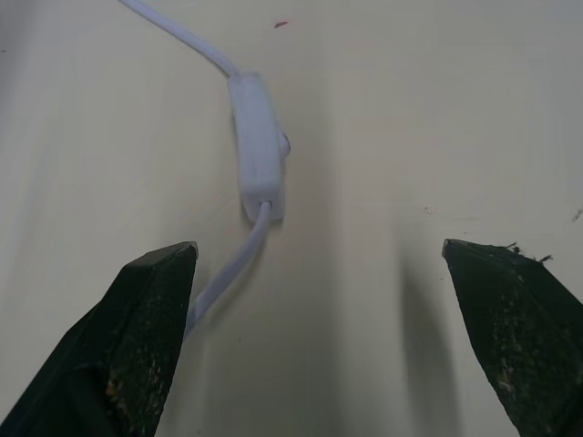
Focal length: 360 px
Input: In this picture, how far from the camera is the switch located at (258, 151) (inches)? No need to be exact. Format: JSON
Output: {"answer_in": 5}
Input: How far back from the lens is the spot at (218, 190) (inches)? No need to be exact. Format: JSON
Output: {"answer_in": 6}
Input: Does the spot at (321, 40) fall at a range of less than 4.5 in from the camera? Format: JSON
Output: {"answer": false}
